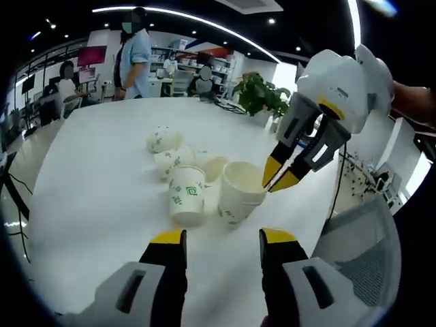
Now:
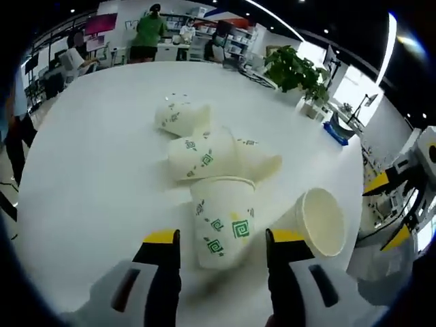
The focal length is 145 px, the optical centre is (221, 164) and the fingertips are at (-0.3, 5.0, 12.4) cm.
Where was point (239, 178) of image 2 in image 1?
[192, 166]
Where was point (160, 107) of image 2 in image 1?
[149, 136]
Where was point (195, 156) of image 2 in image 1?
[170, 160]
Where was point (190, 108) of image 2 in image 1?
[168, 135]
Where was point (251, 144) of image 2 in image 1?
[205, 152]
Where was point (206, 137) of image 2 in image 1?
[176, 150]
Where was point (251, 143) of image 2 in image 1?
[205, 152]
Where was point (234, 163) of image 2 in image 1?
[194, 164]
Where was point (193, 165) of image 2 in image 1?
[169, 165]
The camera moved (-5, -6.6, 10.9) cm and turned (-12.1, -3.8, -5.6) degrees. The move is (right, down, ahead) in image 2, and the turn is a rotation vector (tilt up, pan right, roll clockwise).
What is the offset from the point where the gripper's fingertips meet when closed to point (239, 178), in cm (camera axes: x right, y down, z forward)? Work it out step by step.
Match in image 1: (192, 166)
Lens distortion: small
Corrected for the turn = (192, 166) rotated by (12.1, 3.8, 5.6) degrees = (203, 133)
Parallax in y = 133 − 178 = -45 px
Pixels from centre = 133 − 164 = -31 px
Depth = (focal length × move down − pixels from centre × move ahead) ÷ parallax = (145 × (-6.6) − (-31) × 10.9) ÷ (-45) = (-957 − (-337.9)) ÷ (-45) = -619.1 ÷ (-45) = 13.8 cm
Right of the camera = (x − centre x) × depth ÷ focal length = (239 − 221) × 13.8 ÷ 145 = 1.7 cm
Down from the camera = (y − centre y) × depth ÷ focal length = (178 − 164) × 13.8 ÷ 145 = 1.3 cm
Offset = (right, down, depth) − fingertips = (1.7, 1.3, 13.8) − (-0.3, 5.0, 12.4) = (2.0, -3.7, 1.4) cm
Is that point where the fingertips would close? no
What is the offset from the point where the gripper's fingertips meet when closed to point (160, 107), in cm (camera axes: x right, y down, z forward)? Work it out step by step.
Match in image 1: (149, 136)
Lens distortion: too large to triangulate
Estimated depth ≈ 22.9 cm
Right of the camera ≈ -11.0 cm
Down from the camera ≈ -10.1 cm
Offset = (right, down, depth) − fingertips = (-11.0, -10.1, 22.9) − (-0.3, 5.0, 12.4) = (-10.7, -15.1, 10.5) cm
Is that point where the fingertips would close? no
